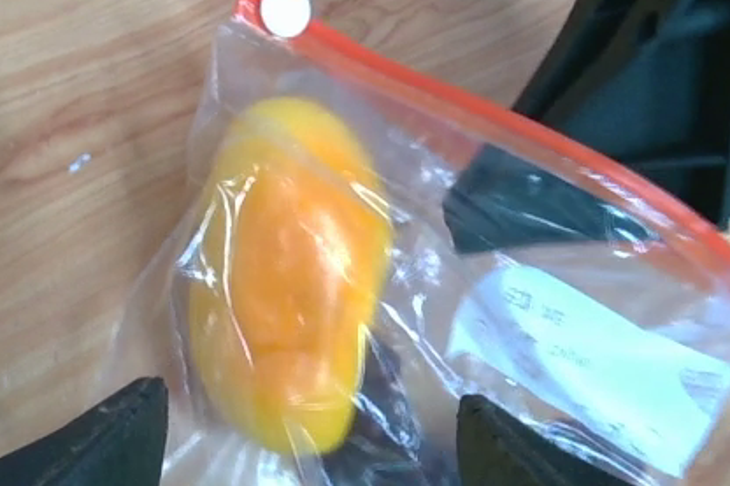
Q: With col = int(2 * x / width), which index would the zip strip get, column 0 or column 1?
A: Column 1
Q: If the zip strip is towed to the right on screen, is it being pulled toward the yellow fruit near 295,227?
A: No
